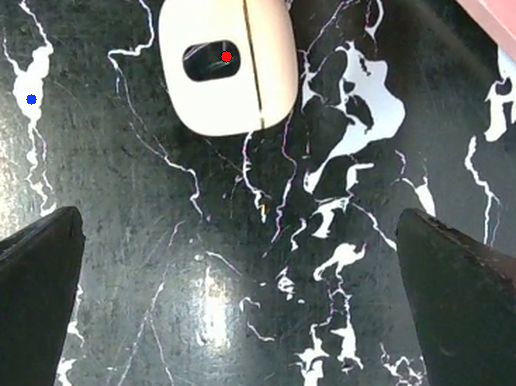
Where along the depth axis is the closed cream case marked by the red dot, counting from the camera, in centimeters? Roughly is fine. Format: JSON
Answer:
{"value_cm": 18}
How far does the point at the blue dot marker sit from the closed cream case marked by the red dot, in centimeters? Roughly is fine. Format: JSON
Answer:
{"value_cm": 8}
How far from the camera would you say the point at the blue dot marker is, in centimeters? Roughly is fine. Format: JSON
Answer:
{"value_cm": 20}
